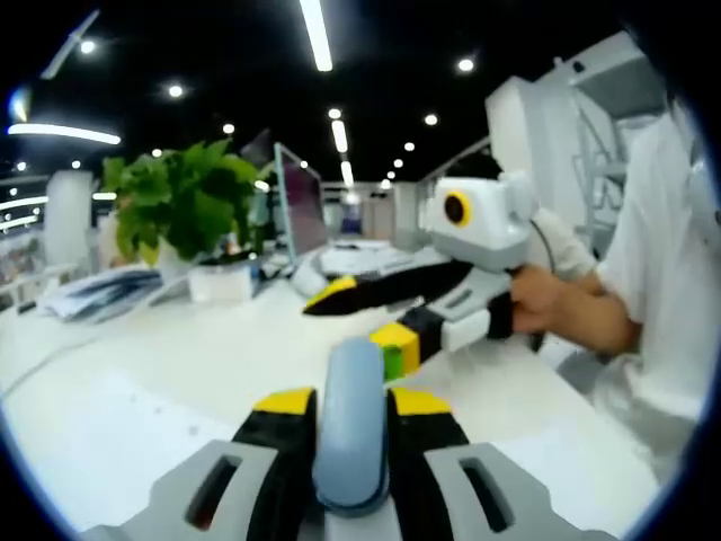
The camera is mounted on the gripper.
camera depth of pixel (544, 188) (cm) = 174
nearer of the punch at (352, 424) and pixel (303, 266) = punch at (352, 424)
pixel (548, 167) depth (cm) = 167
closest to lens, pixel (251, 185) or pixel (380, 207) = pixel (251, 185)
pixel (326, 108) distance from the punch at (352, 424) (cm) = 410
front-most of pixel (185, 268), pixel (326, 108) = pixel (185, 268)
